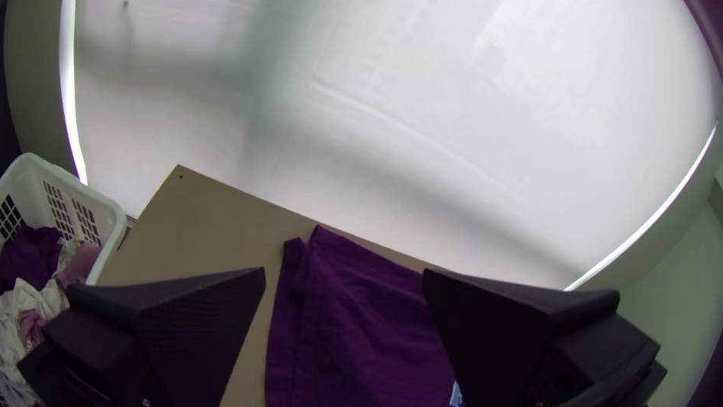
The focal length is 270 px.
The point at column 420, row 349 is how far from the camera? 402 mm
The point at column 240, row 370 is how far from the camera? 265 mm
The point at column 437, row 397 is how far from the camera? 346 mm
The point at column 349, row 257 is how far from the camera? 462 mm
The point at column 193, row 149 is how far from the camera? 420 mm
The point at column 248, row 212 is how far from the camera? 432 mm
